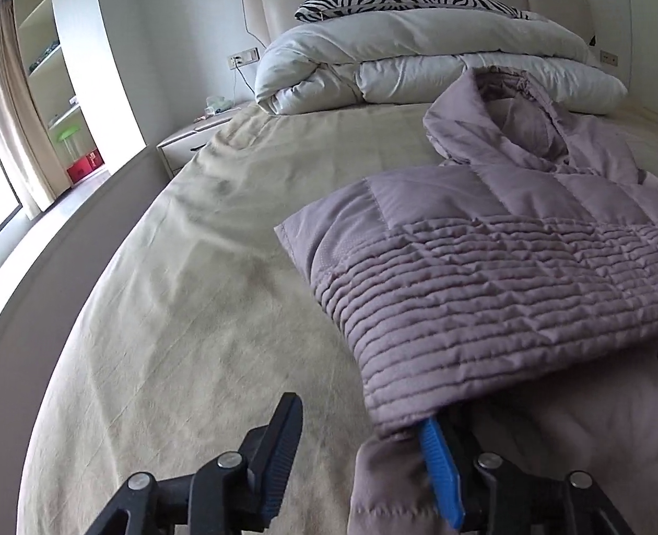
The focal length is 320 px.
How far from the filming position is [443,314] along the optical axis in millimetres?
104

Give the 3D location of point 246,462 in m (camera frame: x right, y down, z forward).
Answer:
(-0.023, 0.051, 0.072)

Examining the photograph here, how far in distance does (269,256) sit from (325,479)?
163 mm

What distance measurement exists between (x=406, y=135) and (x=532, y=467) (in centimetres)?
42.2

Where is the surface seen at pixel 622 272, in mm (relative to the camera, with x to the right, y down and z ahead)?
(136, -4, 103)

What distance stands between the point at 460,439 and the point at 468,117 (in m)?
0.30

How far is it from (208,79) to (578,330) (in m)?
1.90

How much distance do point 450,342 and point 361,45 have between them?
0.71 meters

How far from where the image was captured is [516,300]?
4.03 inches

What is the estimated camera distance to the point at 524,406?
0.10m

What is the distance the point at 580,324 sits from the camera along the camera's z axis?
8.9 centimetres

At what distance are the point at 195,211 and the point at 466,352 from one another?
12.45 inches

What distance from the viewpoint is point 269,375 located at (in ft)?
0.51

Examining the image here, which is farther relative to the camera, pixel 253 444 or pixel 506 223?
pixel 506 223

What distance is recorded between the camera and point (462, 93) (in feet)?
1.08

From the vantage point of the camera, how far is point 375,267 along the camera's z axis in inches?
5.08

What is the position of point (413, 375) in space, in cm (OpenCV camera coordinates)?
(2.7, 3.4, 9.6)

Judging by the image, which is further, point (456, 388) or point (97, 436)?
point (97, 436)

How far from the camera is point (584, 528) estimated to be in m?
0.03

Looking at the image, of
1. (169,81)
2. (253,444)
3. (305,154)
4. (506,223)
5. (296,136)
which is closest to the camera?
(253,444)

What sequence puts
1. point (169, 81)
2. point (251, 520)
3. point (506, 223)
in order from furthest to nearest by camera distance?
point (169, 81), point (506, 223), point (251, 520)

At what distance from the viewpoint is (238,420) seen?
0.458ft

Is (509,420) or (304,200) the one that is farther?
(304,200)
